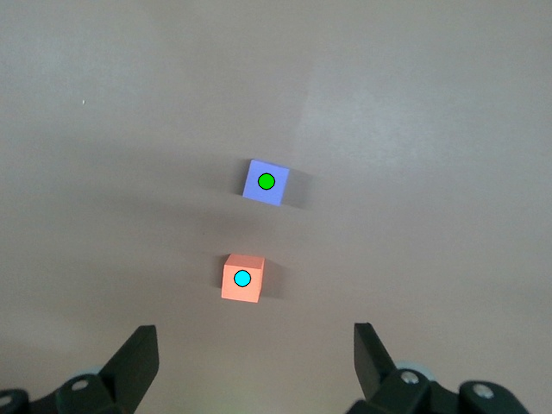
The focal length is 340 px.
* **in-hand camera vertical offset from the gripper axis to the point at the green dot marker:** Up 6 centimeters
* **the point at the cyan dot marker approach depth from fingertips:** 38 centimeters
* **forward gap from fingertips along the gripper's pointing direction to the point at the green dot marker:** 37 centimeters
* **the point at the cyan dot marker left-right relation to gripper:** Left
